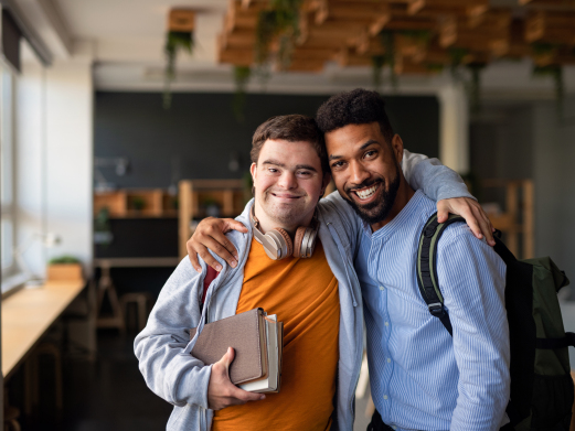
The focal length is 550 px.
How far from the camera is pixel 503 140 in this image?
1085 cm

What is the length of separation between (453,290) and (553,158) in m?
9.75

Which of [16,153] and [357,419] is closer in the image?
[357,419]

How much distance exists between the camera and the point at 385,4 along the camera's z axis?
4656 mm

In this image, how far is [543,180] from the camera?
10113 millimetres

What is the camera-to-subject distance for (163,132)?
8556 millimetres

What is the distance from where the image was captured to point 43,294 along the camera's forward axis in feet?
18.4

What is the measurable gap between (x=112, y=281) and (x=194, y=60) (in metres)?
3.59

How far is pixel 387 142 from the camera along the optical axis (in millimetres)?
1568

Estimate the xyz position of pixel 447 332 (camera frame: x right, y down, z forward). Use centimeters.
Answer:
(43, 31, 145)

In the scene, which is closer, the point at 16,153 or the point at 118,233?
the point at 16,153

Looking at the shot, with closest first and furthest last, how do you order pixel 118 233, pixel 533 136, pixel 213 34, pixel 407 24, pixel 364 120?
pixel 364 120
pixel 407 24
pixel 213 34
pixel 118 233
pixel 533 136

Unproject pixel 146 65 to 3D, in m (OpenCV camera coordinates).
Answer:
(-1.84, -1.96, 7.24)

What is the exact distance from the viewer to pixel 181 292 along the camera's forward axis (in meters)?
1.53

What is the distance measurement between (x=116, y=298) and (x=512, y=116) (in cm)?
805

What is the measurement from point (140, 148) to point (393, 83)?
4.18 meters

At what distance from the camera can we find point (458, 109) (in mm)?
8715

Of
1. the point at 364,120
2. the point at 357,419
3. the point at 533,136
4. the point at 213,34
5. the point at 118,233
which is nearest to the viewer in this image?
the point at 364,120

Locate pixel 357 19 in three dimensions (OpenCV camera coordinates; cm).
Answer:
(62, -175, 487)

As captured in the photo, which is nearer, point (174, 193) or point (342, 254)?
point (342, 254)

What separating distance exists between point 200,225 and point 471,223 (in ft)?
2.58

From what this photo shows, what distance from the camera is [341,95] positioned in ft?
5.13

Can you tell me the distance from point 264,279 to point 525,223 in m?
6.65
